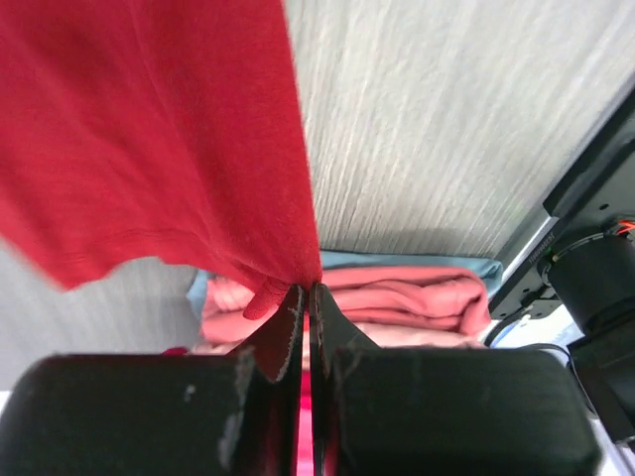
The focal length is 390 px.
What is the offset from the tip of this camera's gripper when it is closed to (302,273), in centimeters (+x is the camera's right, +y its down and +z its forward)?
(-0.3, -0.6, -0.4)

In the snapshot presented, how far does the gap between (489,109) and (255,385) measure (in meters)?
0.222

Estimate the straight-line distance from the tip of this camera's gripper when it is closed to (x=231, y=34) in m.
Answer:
0.098

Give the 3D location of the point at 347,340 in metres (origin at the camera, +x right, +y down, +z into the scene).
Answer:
(0.007, 0.023, 0.088)

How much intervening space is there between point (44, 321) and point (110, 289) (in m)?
0.075

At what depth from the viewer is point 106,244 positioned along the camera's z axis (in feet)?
0.808

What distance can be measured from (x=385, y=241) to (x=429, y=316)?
62 mm

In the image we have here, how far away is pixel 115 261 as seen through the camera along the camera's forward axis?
0.848 feet

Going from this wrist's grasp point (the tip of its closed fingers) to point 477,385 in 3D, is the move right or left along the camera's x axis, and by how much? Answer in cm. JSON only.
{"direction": "right", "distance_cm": 1.7}

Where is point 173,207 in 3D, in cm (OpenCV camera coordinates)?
(-8.4, -1.9, 22.5)

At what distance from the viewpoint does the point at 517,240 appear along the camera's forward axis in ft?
0.999

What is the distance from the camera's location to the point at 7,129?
0.614 feet

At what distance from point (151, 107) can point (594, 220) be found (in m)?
0.312

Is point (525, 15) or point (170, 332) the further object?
point (170, 332)

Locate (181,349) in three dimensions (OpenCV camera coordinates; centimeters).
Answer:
(-11.3, 9.0, 31.9)

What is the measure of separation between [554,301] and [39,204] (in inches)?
16.59

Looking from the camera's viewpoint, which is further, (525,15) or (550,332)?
(550,332)

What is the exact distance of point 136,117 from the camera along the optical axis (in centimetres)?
18.8

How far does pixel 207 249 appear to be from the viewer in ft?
0.788

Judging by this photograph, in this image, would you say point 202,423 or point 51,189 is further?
point 51,189

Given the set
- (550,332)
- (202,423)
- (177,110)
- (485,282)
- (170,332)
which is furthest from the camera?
(550,332)

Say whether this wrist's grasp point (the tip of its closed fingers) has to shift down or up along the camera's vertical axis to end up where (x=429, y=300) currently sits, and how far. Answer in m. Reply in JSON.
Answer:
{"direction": "down", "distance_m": 0.024}

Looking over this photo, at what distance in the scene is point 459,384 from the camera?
3.2 cm

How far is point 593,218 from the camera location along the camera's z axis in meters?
0.291

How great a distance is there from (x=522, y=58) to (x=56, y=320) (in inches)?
14.68

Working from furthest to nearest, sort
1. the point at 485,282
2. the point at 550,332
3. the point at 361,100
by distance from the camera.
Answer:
the point at 550,332
the point at 485,282
the point at 361,100

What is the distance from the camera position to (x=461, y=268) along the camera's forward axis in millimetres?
279
